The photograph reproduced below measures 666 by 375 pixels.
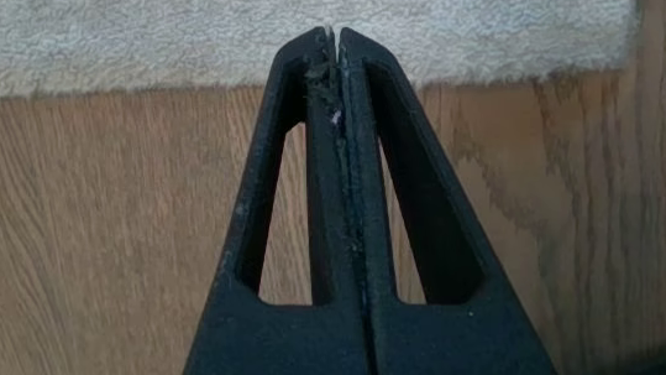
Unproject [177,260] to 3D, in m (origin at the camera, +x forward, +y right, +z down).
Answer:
(0.536, -0.102, 0.047)

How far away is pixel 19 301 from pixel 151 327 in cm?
9.3

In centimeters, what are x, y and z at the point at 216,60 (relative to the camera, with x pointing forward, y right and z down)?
(45.6, -6.6, -7.3)

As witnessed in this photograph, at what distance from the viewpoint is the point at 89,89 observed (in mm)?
465

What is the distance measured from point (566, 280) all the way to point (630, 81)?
142mm

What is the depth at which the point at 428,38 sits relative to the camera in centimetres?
44.4

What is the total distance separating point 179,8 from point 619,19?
0.795 ft

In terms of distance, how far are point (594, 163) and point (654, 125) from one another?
0.134 feet

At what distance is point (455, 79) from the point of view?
455mm

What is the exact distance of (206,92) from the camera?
47.7 cm

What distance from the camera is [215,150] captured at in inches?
19.58

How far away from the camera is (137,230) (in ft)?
1.72

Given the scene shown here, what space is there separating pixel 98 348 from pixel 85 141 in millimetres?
161

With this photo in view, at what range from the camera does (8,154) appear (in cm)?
49.5

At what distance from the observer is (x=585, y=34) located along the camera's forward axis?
0.45 meters

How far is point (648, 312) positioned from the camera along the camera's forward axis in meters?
0.57

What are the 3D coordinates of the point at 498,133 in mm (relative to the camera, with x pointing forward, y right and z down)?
(499, 100, -34)

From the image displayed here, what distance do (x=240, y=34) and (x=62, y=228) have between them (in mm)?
184
